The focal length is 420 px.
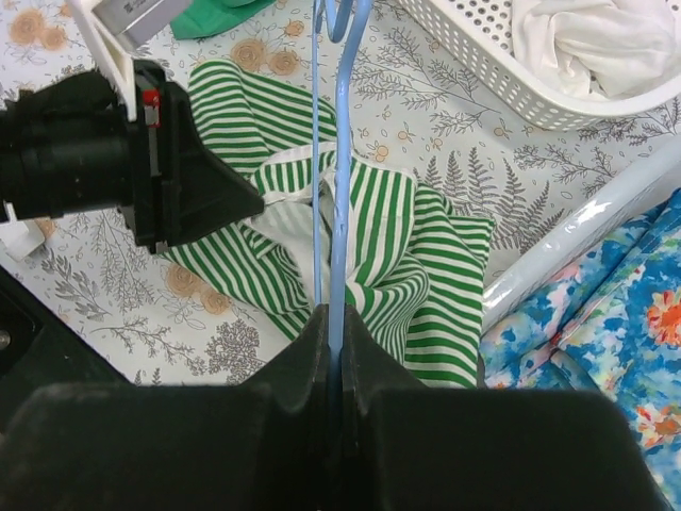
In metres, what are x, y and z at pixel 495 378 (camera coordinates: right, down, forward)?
(0.111, 0.085, 0.298)

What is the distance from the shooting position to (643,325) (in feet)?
0.92

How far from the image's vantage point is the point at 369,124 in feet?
1.33

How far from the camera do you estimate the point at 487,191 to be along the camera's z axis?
380 mm

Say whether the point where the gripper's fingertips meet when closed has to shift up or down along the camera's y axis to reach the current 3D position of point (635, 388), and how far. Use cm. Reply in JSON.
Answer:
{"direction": "down", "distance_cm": 6.9}

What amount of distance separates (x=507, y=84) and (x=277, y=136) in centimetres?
21.0

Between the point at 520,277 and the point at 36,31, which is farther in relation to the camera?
the point at 36,31

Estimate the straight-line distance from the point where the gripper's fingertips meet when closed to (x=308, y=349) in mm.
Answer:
51

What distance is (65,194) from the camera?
0.21 metres

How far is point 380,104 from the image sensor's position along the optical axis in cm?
40.6

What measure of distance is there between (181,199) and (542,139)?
315 mm

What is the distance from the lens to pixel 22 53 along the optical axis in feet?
1.57

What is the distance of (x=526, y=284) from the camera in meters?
0.27

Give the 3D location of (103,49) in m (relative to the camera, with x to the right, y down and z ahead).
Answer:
(-0.107, -0.095, 0.187)

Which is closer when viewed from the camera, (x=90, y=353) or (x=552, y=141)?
(x=552, y=141)

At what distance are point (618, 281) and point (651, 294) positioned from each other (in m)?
0.02

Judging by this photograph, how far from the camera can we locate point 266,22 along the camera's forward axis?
43.7 cm

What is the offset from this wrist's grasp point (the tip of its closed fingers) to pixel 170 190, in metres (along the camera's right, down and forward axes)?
(-0.099, -0.061, 0.097)

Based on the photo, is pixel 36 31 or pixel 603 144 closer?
pixel 603 144

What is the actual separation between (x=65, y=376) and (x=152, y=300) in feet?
0.40

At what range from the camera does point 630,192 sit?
0.26m

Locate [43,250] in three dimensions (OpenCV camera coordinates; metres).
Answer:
(-0.317, -0.010, 0.441)

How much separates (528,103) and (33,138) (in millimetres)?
343

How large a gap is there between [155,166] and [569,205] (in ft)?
1.10

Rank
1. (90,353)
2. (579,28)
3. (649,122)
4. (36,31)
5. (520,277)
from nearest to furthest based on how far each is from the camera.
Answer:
(520,277) → (579,28) → (649,122) → (90,353) → (36,31)

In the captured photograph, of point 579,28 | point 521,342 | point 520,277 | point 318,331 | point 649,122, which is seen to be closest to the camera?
point 318,331

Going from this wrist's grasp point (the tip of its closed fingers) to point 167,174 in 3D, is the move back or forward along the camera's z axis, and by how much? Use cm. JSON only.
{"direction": "forward", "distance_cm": 9.2}
